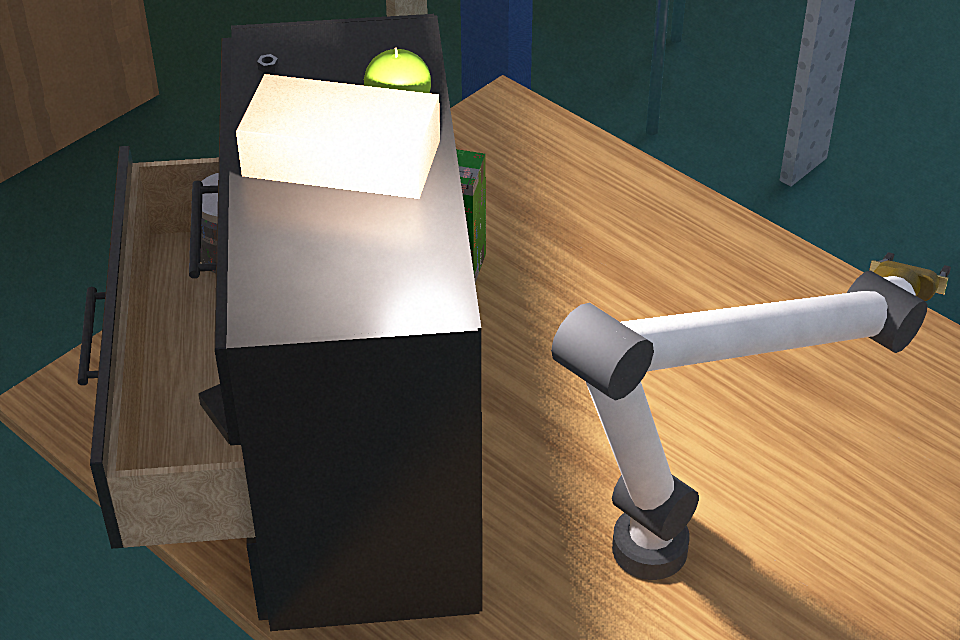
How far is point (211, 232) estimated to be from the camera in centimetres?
190.5

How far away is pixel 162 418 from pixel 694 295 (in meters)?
0.727

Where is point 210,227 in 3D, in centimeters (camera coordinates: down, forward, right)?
(-10.6, 190.1, -30.8)

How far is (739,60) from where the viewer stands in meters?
4.058

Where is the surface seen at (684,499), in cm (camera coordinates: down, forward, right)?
(19.0, 175.4, 21.6)

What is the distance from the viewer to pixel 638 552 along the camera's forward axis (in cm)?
180.6

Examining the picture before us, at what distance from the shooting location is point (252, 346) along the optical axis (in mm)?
1479

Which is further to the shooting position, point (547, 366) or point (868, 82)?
point (868, 82)

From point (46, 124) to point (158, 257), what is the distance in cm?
189.5

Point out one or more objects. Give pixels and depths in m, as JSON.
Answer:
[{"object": "box", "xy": [339, 136], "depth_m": 1.602}]

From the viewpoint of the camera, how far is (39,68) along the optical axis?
3649 millimetres

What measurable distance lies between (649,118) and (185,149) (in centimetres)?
106.9

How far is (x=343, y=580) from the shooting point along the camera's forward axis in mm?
1727

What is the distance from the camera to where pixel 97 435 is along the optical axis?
1604mm

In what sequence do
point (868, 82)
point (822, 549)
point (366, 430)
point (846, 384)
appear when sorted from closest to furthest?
1. point (366, 430)
2. point (822, 549)
3. point (846, 384)
4. point (868, 82)

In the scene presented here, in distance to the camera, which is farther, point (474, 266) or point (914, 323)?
point (474, 266)

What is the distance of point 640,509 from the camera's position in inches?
69.37

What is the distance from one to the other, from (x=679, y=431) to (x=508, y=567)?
0.288 m
